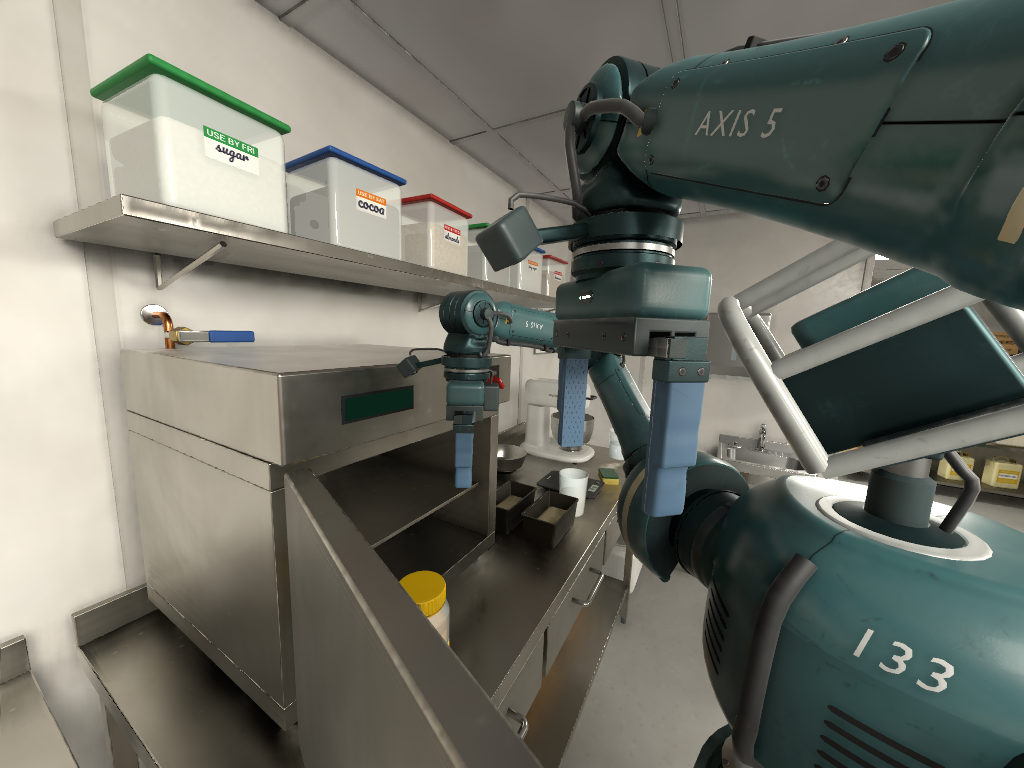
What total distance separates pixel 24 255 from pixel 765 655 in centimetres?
105.8

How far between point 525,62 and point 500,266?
1.057 m

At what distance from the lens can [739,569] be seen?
332 mm

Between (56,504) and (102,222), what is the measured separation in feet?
1.605

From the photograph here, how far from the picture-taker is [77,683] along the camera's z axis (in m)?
0.659

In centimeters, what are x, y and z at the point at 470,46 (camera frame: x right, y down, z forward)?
(-10.0, -81.6, 89.2)

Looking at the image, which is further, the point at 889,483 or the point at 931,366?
the point at 889,483

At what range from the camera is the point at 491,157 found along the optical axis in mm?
1464

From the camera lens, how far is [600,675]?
5.282ft

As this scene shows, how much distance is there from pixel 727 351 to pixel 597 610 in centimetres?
146.4

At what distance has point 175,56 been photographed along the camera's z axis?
687mm

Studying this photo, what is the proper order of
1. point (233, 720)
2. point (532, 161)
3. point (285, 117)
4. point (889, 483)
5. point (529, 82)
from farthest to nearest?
point (532, 161)
point (529, 82)
point (285, 117)
point (233, 720)
point (889, 483)

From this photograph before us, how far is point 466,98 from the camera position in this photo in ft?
3.590

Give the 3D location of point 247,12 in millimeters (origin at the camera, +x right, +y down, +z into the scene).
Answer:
(-557, -782, 777)

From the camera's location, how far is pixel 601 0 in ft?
2.482

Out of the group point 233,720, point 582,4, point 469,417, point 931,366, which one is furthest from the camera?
point 582,4

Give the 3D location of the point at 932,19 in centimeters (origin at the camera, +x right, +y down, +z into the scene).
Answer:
(10.1, -8.7, 8.9)

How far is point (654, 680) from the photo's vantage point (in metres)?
1.596

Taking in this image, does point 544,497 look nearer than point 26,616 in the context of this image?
No

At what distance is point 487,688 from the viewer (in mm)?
598

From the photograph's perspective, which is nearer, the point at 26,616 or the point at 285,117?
the point at 26,616

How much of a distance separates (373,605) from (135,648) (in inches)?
30.99

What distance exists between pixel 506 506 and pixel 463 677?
97.4 cm
